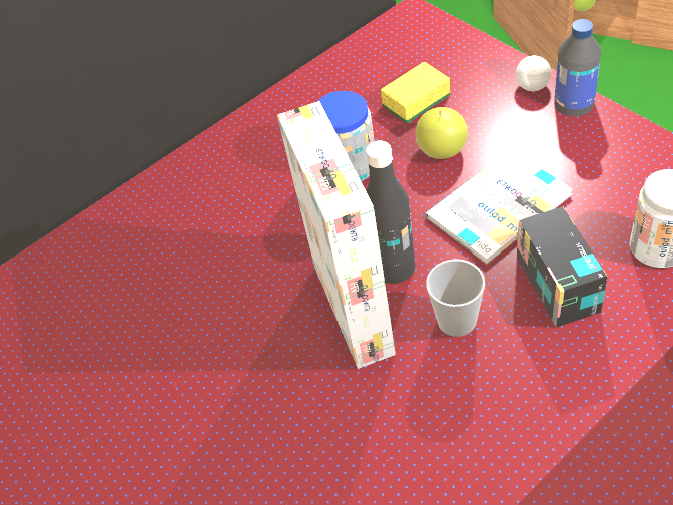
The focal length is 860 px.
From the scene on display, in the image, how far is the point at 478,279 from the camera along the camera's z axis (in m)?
1.094

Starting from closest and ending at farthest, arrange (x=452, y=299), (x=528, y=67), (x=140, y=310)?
1. (x=452, y=299)
2. (x=140, y=310)
3. (x=528, y=67)

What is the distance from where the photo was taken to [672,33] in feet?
7.670

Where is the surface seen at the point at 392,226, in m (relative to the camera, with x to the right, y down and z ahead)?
(0.071, -0.033, 1.104)

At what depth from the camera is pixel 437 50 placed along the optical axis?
1500 millimetres

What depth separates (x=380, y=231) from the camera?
3.651 ft

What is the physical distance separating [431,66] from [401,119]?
0.347ft

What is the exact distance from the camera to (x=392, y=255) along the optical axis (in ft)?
3.764

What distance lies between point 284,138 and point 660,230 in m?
0.494

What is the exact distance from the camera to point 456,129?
128.3cm

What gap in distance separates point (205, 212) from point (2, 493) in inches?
19.14

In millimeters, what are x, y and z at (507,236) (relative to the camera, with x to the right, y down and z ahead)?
(241, -22, 1207)

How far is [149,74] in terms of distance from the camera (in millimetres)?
1390

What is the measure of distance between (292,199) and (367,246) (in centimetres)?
39.8

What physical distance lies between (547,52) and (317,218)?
5.101ft

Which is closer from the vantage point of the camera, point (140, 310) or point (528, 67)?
point (140, 310)

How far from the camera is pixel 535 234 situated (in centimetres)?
111.5

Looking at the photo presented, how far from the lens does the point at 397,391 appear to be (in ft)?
3.577

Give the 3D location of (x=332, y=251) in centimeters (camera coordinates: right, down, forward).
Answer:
(-0.4, -0.1, 93.1)

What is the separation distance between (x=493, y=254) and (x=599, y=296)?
16.5 cm

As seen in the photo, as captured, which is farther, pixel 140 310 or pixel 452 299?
pixel 140 310

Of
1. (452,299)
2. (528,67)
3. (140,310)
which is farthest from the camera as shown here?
(528,67)

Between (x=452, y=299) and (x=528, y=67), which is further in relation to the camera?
(x=528, y=67)
